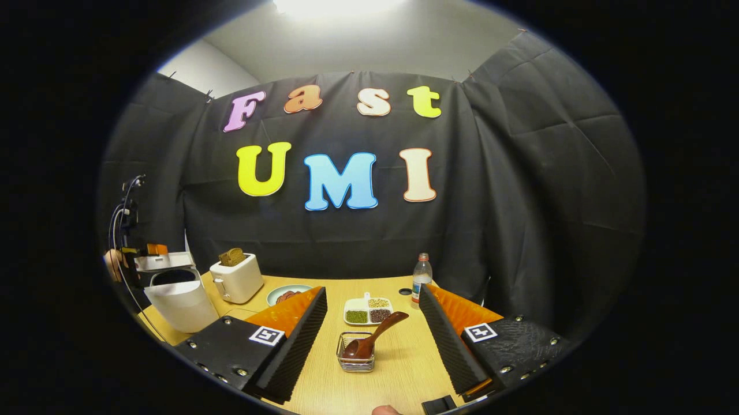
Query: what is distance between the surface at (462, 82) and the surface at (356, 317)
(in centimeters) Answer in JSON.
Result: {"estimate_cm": 157.3}
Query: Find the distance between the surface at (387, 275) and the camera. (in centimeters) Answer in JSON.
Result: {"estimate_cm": 89.4}
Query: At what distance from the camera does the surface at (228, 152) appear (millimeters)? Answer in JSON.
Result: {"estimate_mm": 781}
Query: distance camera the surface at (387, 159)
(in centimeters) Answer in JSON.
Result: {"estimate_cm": 89.3}
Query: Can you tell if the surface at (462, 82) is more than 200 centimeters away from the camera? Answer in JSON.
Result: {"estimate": false}
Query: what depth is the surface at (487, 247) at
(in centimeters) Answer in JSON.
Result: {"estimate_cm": 72.4}
